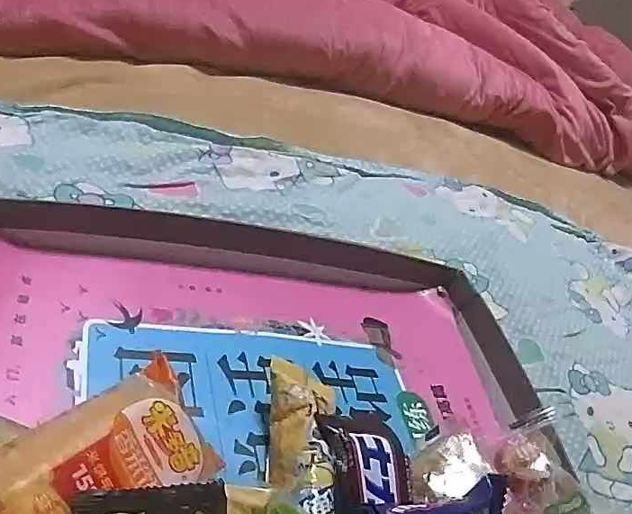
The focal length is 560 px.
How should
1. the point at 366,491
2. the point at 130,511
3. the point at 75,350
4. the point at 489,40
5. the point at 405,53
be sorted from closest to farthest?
the point at 130,511, the point at 366,491, the point at 75,350, the point at 405,53, the point at 489,40

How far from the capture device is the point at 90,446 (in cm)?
15.0

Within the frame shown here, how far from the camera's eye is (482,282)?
0.428m

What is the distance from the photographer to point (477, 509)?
0.184 metres

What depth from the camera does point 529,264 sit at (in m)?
0.483

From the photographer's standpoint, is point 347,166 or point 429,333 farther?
point 347,166

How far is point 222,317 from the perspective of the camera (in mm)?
285

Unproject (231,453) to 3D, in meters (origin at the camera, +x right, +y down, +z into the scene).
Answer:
(-0.035, 0.082, 0.221)

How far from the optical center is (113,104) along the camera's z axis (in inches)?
17.14

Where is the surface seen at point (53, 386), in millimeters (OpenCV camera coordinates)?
(-111, 51, 212)

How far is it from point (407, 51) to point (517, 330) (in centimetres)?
46.3

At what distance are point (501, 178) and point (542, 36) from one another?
488 millimetres

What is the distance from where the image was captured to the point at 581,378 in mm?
375

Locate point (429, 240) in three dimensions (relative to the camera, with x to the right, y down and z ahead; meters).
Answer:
(0.091, -0.015, 0.442)

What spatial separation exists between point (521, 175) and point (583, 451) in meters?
0.477

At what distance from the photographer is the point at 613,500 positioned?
29.4 centimetres

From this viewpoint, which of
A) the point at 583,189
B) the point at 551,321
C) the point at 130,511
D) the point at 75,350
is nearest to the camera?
the point at 130,511

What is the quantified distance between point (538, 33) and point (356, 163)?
0.691 metres

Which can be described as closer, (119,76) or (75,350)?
(75,350)

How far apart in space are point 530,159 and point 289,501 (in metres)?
0.768

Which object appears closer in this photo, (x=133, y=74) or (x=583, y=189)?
(x=133, y=74)

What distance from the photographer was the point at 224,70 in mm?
584

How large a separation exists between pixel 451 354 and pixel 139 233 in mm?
198
